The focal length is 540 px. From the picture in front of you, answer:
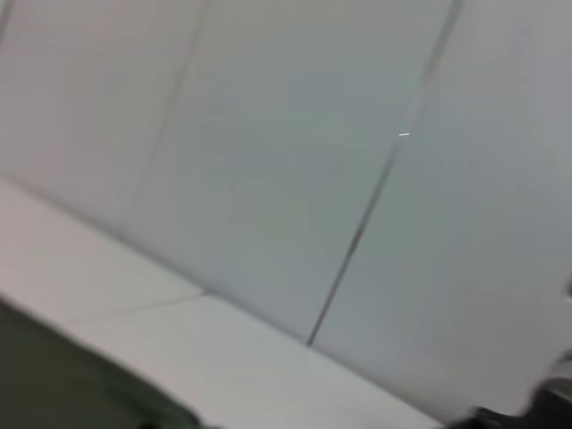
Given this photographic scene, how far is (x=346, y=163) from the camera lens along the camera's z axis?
81.8 centimetres

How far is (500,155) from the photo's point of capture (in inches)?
29.44

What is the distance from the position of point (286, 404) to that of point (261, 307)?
0.267 m

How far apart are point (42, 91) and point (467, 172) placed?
0.747m

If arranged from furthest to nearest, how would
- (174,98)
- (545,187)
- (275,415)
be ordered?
(174,98) > (545,187) > (275,415)

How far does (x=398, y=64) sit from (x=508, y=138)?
0.186 m

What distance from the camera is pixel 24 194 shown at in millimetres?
975

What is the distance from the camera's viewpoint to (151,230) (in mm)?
931

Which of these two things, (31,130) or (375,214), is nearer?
(375,214)

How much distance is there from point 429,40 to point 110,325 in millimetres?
574

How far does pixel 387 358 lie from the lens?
79.6cm

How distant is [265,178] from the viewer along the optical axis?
0.861 m

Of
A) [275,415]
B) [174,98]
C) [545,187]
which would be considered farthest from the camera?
[174,98]

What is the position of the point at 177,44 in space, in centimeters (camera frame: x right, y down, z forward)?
(-17.1, -29.0, 91.3)

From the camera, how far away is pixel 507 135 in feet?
2.445

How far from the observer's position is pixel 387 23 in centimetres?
80.2

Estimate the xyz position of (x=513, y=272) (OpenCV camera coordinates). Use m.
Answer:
(0.315, 0.073, 0.743)

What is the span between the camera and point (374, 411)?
2.275 feet

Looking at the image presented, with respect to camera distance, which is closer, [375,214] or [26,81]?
[375,214]

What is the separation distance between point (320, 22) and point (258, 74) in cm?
12.2

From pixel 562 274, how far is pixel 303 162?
390 mm

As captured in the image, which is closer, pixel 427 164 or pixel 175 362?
pixel 175 362

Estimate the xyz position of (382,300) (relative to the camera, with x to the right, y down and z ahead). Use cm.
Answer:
(15.0, 12.1, 80.0)
